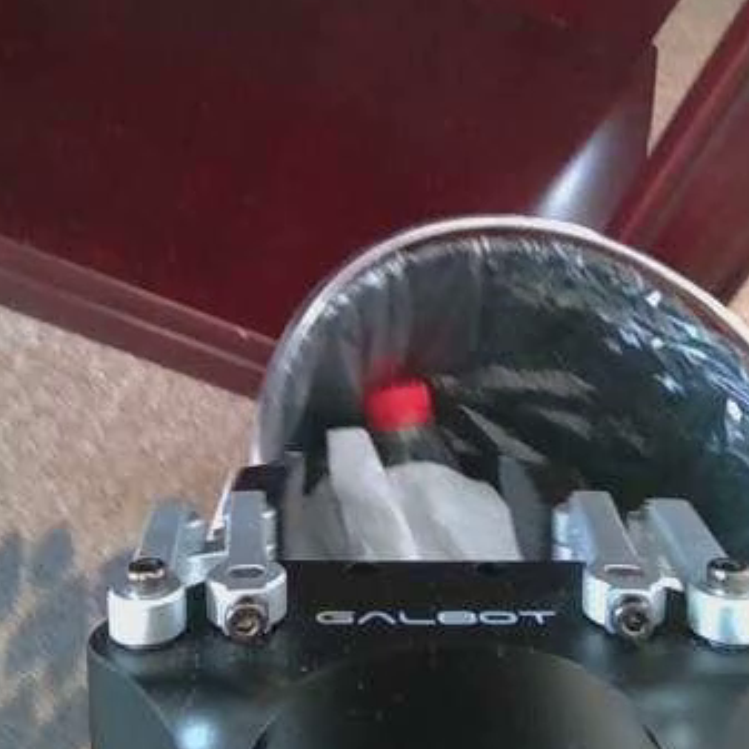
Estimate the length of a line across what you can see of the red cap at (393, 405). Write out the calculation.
Real size ≈ 3.5 cm
Edge pixels: (365, 405), (432, 405)
Size in pixels = 432 - 365 = 67 px
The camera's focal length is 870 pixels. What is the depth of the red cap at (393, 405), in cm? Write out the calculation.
Depth = focal length * real size / size in pixels = 870 * 3.5 / 67 = 45.4 cm
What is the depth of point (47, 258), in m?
0.518
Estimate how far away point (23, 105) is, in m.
0.573
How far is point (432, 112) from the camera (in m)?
0.672
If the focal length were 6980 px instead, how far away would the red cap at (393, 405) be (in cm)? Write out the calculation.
Depth = focal length * real size / size in pixels = 6980 * 3.5 / 67 = 364.6 cm
